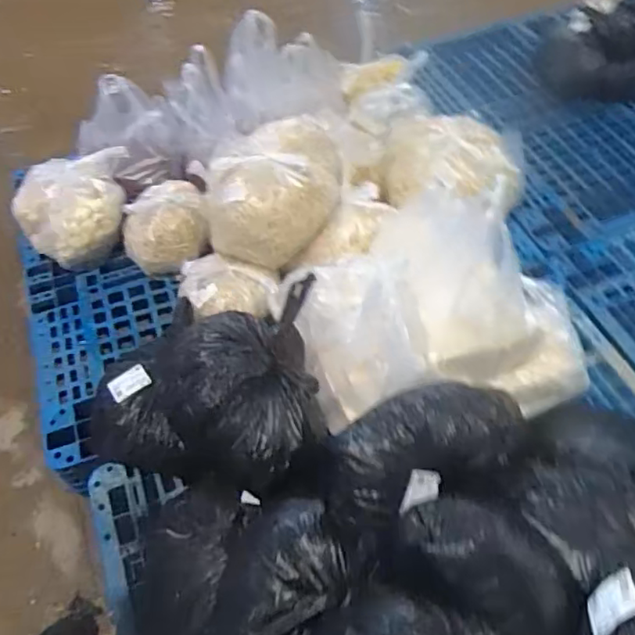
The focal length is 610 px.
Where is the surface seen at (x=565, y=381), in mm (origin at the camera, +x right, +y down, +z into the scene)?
(445, 114, 1093)

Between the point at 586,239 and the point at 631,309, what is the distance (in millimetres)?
228

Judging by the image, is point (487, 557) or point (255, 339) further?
point (255, 339)

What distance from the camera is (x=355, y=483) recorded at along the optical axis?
0.83 meters

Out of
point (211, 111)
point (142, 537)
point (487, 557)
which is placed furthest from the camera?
point (211, 111)

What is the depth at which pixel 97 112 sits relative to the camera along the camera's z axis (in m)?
1.60

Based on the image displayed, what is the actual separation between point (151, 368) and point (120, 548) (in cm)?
33.1

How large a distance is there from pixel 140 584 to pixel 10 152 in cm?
174.8

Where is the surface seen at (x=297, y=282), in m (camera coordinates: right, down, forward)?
(-0.036, -0.063, 1.097)

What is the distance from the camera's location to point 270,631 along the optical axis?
80.4 cm

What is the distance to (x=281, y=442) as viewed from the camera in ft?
3.24

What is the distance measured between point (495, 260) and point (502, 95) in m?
1.16

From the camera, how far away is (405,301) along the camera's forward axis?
0.97m

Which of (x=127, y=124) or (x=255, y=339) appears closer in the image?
(x=255, y=339)

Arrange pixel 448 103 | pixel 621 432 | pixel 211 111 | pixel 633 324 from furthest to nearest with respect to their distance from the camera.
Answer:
pixel 448 103 > pixel 211 111 > pixel 633 324 > pixel 621 432

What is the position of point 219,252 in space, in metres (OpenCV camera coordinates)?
(-0.221, -0.147, 1.364)

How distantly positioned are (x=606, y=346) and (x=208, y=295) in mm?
883

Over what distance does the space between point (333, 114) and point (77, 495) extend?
3.549 ft

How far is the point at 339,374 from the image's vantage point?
3.558 ft

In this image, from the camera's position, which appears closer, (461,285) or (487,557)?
(487,557)

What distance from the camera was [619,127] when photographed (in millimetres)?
1784

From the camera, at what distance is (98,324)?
1420mm

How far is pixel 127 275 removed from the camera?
58.75 inches
